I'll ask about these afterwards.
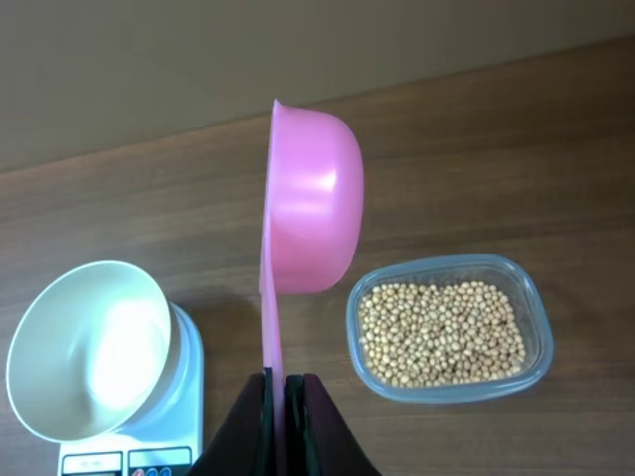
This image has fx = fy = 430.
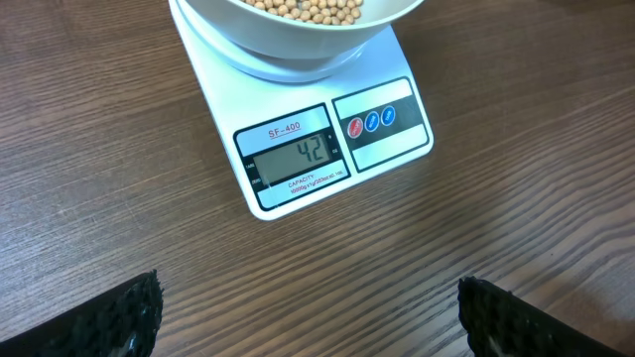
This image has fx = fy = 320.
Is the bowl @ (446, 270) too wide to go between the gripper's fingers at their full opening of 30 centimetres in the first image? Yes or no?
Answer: No
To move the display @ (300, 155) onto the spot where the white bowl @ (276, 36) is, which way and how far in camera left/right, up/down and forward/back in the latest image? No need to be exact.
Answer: 1 centimetre to the left, then 5 centimetres up, then 7 centimetres back
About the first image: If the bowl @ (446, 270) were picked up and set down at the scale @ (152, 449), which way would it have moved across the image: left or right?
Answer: Left
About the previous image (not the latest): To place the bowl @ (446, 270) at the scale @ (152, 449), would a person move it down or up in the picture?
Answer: Down
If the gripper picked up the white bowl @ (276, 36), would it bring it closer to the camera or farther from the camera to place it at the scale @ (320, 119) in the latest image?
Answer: Farther
